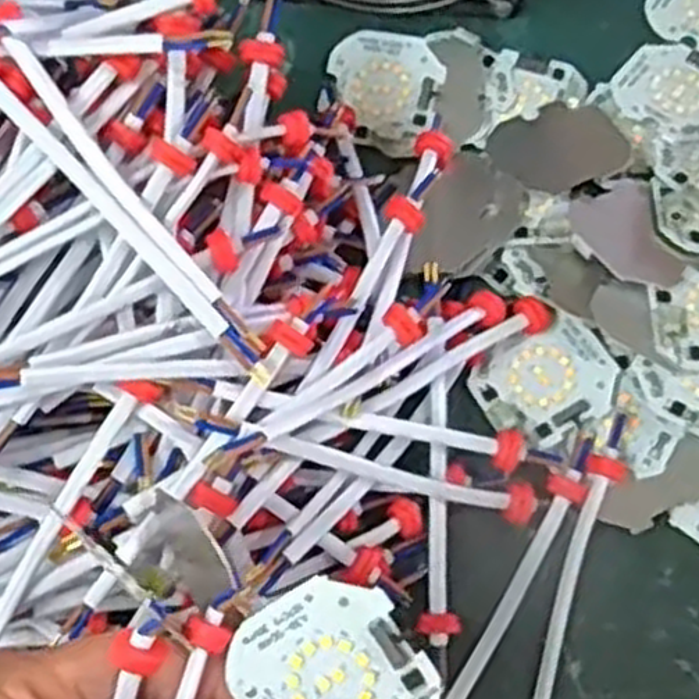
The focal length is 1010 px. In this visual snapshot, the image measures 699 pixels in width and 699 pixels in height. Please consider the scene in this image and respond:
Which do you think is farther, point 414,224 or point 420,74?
point 420,74

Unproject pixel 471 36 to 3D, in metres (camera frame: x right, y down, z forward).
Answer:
(0.050, -0.127, 0.407)

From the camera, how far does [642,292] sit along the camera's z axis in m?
0.351

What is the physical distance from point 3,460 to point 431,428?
0.453ft

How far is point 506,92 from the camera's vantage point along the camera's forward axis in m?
0.401

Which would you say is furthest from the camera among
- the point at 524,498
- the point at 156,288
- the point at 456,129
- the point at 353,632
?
the point at 456,129

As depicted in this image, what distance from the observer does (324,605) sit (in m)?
0.257

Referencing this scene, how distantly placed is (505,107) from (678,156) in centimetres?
6.9

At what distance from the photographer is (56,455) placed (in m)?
0.318

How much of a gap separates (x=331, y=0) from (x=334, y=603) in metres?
0.260

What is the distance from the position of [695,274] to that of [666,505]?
0.265ft

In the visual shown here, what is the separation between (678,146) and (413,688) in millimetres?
233

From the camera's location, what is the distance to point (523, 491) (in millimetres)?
336

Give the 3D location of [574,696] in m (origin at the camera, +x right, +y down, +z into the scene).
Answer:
(0.072, 0.111, 0.326)

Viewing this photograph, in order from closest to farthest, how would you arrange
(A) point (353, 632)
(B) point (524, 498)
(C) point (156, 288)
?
1. (A) point (353, 632)
2. (C) point (156, 288)
3. (B) point (524, 498)

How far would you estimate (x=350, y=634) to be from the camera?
0.257 meters

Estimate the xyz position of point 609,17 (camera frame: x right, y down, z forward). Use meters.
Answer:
(0.107, -0.137, 0.416)

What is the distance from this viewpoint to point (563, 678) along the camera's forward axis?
0.327 metres

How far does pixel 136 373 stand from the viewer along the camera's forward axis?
0.299 m

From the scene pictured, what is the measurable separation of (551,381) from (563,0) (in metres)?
0.171

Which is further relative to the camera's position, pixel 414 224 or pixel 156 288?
pixel 414 224

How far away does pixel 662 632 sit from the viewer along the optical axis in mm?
332

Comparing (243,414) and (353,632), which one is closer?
(353,632)
